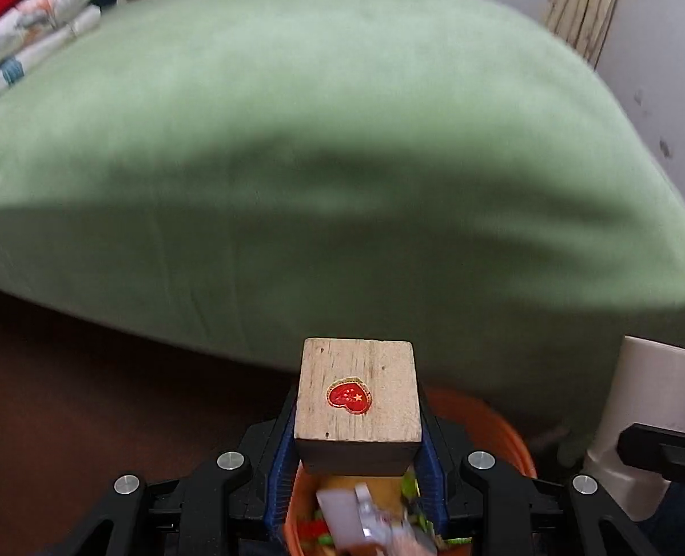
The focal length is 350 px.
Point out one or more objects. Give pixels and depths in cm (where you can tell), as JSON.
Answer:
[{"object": "floor", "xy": [41, 414]}, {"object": "orange bin", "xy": [487, 437], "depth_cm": 32.0}, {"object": "bed", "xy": [327, 168], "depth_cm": 18.6}, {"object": "red heart sticker", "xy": [351, 397], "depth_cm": 9.5}, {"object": "cup", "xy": [653, 383]}]

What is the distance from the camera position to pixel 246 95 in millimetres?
192

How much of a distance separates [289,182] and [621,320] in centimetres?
23.9

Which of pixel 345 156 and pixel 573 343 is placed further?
pixel 573 343

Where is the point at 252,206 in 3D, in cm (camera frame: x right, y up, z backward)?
(-5.4, 4.4, -20.5)

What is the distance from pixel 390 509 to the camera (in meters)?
0.362

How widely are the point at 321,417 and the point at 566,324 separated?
0.203 meters

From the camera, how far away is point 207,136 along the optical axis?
0.187 meters

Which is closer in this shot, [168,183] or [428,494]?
[428,494]

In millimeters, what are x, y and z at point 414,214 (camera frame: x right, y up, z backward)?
(40, 36, -193)

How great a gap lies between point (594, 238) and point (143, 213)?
30.1cm

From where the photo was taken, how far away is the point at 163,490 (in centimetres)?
6.5

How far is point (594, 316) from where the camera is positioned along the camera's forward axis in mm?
196

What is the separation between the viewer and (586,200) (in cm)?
17.0

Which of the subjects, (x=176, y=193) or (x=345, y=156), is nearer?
(x=345, y=156)

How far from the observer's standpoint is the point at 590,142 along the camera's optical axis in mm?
182

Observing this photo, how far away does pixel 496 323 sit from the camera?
23.1 cm

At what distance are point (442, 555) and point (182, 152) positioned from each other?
49.5cm
